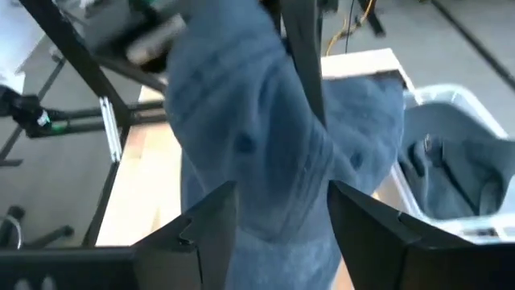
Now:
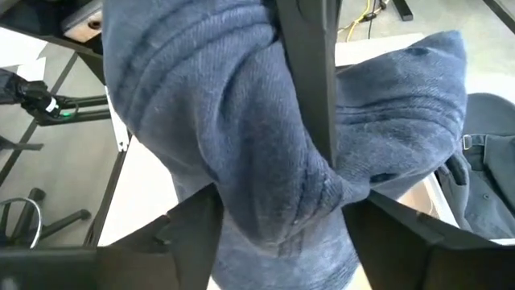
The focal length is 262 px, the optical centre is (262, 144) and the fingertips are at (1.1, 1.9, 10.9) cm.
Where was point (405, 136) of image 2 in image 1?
[366, 131]
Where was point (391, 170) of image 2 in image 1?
[359, 150]
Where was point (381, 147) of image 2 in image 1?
[352, 135]
